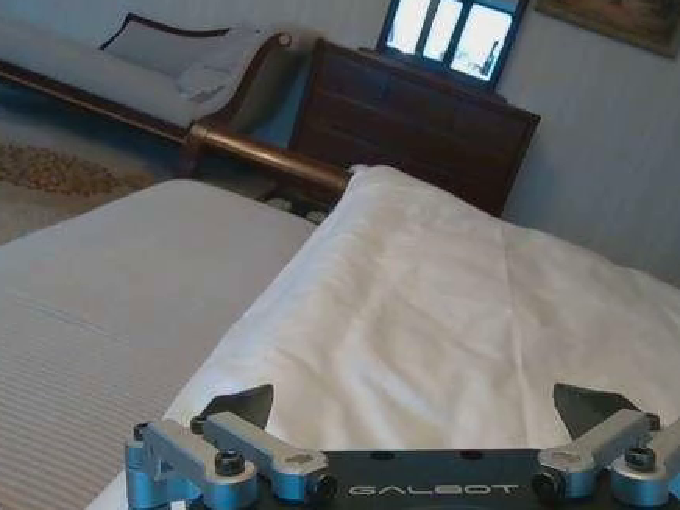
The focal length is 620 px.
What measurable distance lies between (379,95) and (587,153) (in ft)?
4.129

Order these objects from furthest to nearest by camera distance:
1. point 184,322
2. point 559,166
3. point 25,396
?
point 559,166 → point 184,322 → point 25,396

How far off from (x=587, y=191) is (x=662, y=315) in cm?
241.2

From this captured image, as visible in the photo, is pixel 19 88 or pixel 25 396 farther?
pixel 19 88

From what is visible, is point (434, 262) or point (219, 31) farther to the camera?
point (219, 31)

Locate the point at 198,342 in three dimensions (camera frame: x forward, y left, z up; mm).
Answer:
(914, 204, -127)

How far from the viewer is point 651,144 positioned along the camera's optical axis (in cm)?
328.7

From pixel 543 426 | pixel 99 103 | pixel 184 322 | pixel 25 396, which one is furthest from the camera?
pixel 99 103

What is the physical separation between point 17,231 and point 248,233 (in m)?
1.048

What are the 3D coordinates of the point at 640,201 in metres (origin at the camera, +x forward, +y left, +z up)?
(3.380, -1.705, 0.301)

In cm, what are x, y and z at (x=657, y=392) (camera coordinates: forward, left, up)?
(80.6, -43.1, -18.7)

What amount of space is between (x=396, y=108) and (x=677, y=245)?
183.4 centimetres

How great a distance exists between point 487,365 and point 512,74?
2951mm

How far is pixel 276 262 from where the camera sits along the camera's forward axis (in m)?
1.290

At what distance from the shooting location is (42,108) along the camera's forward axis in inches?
135.56

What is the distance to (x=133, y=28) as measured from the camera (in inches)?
137.95

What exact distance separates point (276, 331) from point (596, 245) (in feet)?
10.629

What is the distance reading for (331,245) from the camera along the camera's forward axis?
1003 millimetres

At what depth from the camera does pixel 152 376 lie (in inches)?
31.62

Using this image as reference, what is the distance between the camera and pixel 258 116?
320.6 cm

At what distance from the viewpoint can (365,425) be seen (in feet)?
1.770

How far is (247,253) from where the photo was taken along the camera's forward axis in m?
1.288

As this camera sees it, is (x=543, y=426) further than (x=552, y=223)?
No
